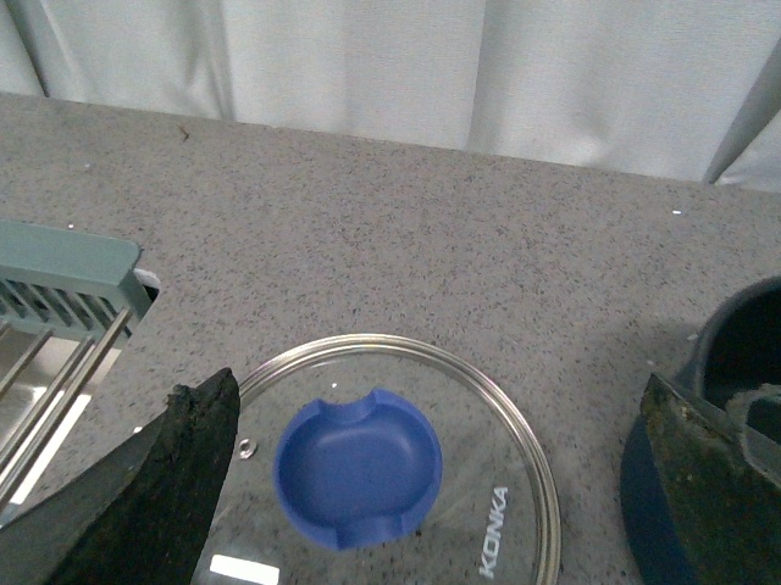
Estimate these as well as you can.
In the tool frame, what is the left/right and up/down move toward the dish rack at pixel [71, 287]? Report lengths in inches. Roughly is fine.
left by 8 in, down by 3 in
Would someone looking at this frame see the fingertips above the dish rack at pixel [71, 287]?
no
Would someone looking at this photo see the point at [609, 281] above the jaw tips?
yes
